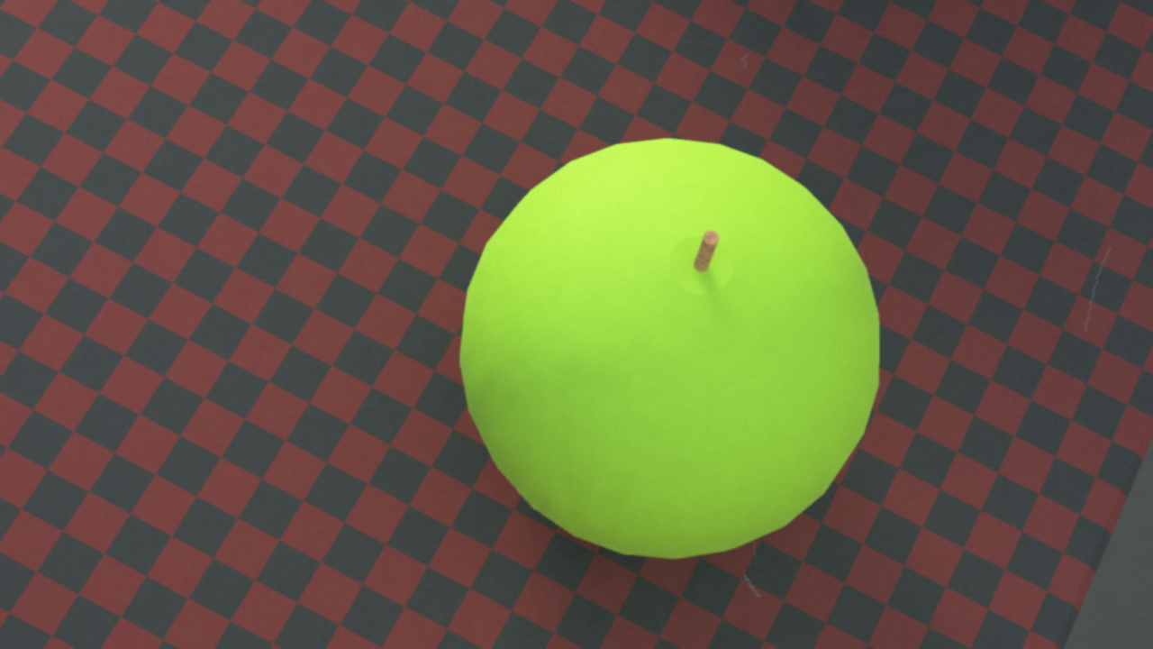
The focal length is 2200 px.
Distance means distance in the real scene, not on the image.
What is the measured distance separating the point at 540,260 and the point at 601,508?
42 millimetres

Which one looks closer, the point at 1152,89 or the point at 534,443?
the point at 534,443

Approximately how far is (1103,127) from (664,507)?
150 millimetres

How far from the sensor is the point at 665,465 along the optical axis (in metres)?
0.353

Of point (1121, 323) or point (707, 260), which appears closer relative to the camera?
point (707, 260)

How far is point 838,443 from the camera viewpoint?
1.199 ft

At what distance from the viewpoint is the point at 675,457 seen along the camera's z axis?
35.2 cm

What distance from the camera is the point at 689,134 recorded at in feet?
1.446

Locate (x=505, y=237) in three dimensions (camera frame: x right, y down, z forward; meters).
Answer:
(-0.012, -0.015, 0.372)

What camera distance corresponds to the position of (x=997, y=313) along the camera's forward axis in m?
0.432

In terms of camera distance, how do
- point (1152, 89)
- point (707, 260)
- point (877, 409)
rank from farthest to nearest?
point (1152, 89)
point (877, 409)
point (707, 260)

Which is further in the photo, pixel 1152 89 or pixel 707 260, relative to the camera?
pixel 1152 89

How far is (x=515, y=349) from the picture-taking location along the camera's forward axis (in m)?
0.359

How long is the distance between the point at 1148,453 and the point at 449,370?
2.960 feet

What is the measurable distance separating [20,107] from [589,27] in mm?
114

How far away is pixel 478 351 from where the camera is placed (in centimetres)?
36.9

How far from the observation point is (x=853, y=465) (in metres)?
0.416

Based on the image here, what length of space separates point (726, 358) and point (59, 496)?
12.8 cm

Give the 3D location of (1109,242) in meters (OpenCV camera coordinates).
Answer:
(0.107, -0.017, 0.442)

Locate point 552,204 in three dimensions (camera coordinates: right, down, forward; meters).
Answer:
(-0.004, -0.020, 0.367)

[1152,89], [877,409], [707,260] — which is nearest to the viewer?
[707,260]

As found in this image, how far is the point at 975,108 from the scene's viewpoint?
1.479ft

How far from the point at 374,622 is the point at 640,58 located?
0.130 m
